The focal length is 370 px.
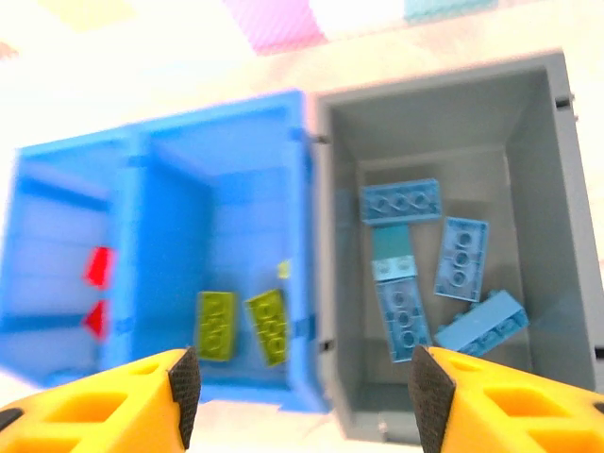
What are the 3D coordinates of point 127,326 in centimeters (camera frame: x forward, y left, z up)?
(28.6, 13.2, -7.6)

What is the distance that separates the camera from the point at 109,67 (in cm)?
46.8

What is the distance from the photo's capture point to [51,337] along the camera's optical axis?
15.01 inches

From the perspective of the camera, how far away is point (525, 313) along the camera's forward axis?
0.958ft

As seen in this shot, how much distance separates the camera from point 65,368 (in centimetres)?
39.2

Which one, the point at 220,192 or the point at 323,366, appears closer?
the point at 323,366

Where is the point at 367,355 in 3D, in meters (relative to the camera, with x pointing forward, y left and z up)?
(0.325, -0.062, -0.112)

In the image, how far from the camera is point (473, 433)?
0.06 metres

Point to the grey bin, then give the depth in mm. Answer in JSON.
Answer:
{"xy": [557, 189], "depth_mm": 214}

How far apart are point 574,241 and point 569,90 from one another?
0.09 meters

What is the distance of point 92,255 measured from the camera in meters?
0.43

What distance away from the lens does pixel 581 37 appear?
323 millimetres

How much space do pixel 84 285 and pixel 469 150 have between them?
42.9 centimetres

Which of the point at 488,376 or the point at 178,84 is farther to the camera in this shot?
the point at 178,84

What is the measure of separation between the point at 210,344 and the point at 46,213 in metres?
0.22

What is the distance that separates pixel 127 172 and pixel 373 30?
290 mm

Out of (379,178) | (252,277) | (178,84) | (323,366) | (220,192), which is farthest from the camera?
(178,84)

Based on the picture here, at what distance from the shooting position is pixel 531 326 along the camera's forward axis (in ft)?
0.91
